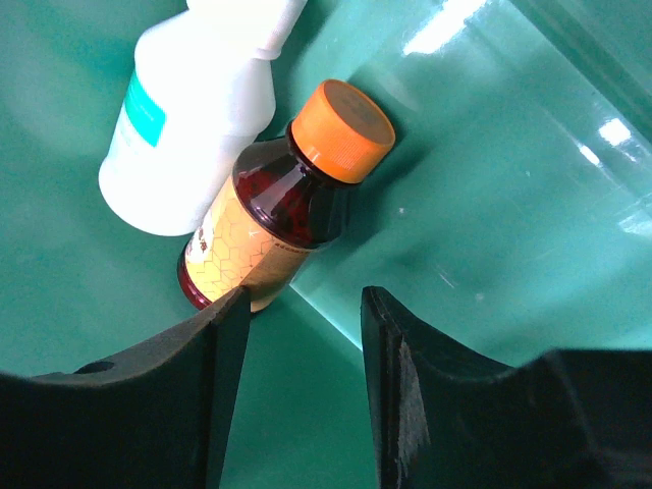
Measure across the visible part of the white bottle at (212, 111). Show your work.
Physical size: about 4.3 cm
Edges: (128, 87), (264, 127)
Size in the image = sqrt((264 - 128)^2 + (127 - 87)^2) = 142 px
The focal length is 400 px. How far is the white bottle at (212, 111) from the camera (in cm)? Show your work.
Depth = focal length * physical size / size in the image = 400 * 4.3 / 142 = 12.1 cm
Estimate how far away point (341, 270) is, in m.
0.18
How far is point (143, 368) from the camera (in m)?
0.07
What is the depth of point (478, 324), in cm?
16.7
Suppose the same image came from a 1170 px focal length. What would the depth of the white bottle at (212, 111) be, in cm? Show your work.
Depth = focal length * physical size / size in the image = 1170 * 4.3 / 142 = 35.4 cm
